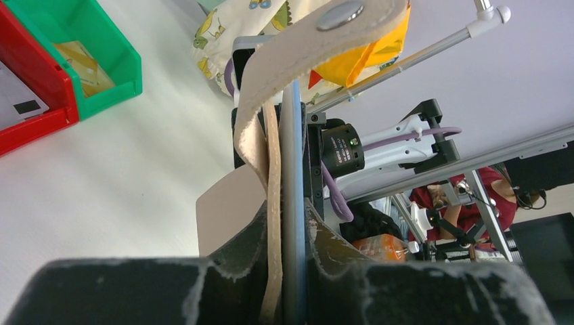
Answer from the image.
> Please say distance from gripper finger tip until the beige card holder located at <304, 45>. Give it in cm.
Around 8.9 centimetres to the beige card holder located at <304, 45>.
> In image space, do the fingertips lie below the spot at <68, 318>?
No.
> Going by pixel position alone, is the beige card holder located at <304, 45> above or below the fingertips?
In the photo, the beige card holder located at <304, 45> is above the fingertips.
